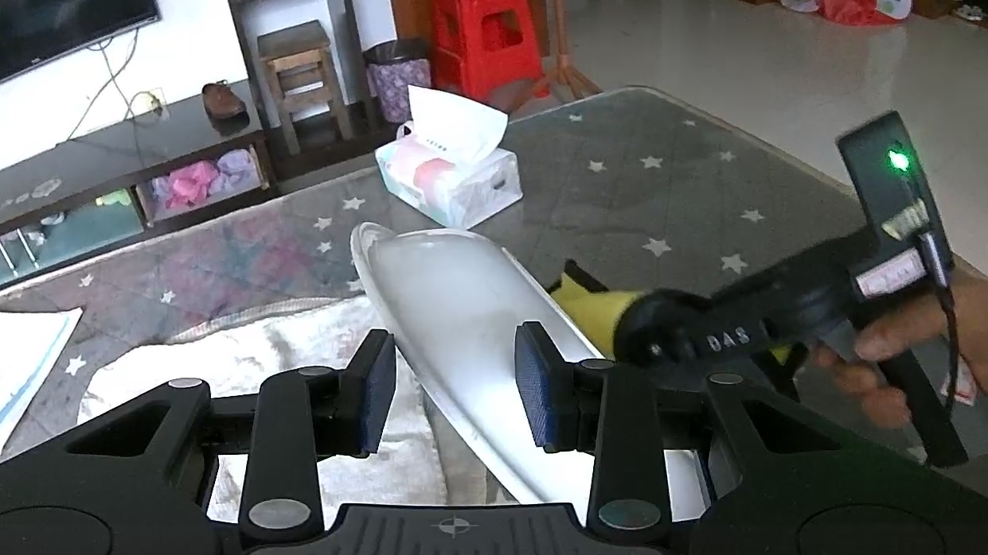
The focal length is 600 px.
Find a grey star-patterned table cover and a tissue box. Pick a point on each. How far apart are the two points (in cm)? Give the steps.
Grey star-patterned table cover: pixel (641, 189), depth ≈ 55.9 cm
Tissue box: pixel (459, 196), depth ≈ 52.2 cm
Gap in the image plane ≈ 17.7 cm
Depth gap = 55.9 − 52.2 = 3.7 cm
Straight-line distance = √(gap in the image plane² + depth gap²) = √(17.7² + 3.7²) = 18.1 cm
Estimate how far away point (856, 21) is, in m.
2.81
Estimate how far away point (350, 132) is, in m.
2.13
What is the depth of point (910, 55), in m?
2.41
